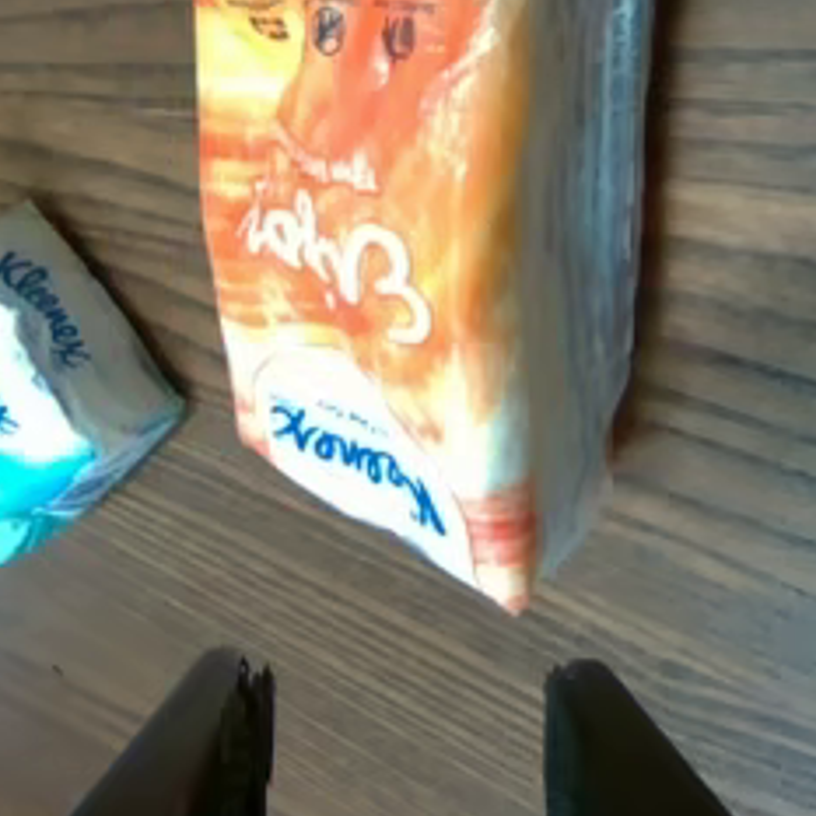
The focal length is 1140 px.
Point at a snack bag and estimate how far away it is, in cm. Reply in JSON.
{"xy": [425, 5], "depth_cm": 10.3}
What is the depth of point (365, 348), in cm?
12.3
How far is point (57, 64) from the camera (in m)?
0.193
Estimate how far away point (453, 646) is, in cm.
19.0
